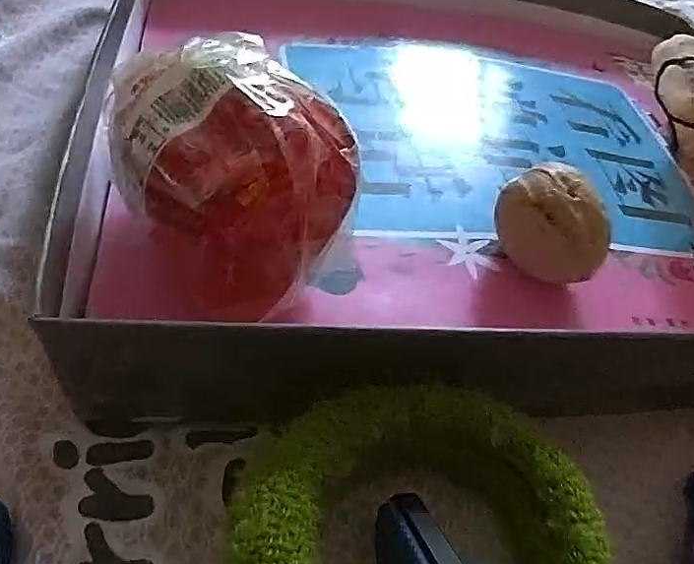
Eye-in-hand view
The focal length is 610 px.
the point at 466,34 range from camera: 27.2 cm
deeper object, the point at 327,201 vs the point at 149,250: The point at 149,250
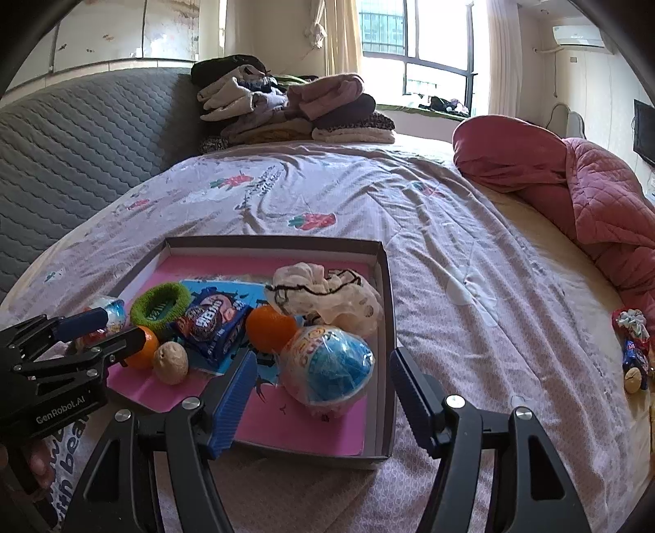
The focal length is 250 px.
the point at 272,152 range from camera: 75.0 cm
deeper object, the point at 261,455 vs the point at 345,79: The point at 345,79
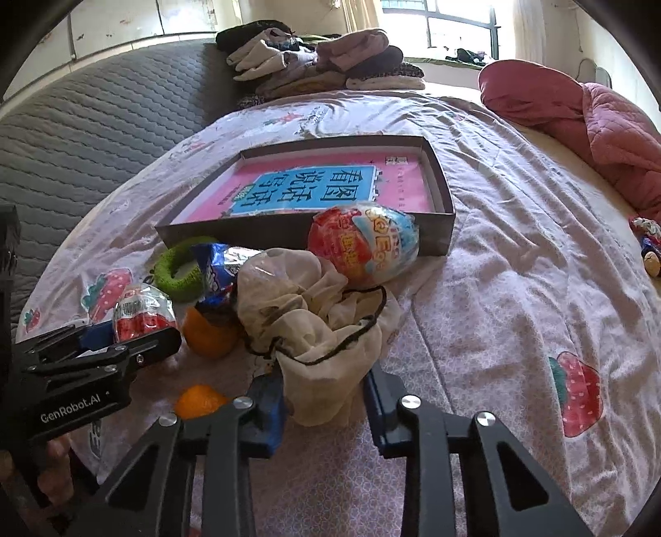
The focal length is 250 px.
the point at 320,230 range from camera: 14.8 cm
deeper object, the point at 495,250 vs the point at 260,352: The point at 495,250
